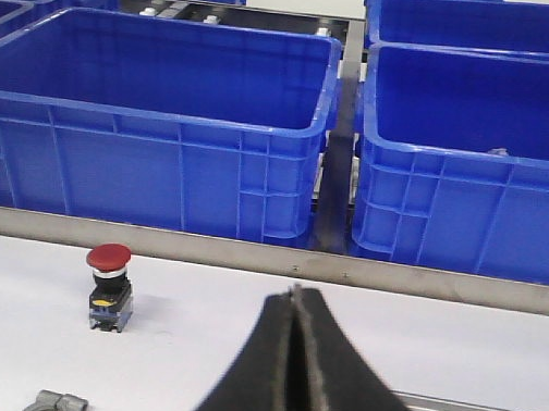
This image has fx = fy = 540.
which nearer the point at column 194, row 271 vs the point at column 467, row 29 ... The point at column 194, row 271
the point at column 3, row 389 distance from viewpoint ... 44.3cm
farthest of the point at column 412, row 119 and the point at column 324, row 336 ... The point at column 412, row 119
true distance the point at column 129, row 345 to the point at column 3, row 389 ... 10.2cm
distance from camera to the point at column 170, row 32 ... 80.1cm
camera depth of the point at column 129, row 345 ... 49.7cm
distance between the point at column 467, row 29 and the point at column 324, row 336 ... 103.2cm
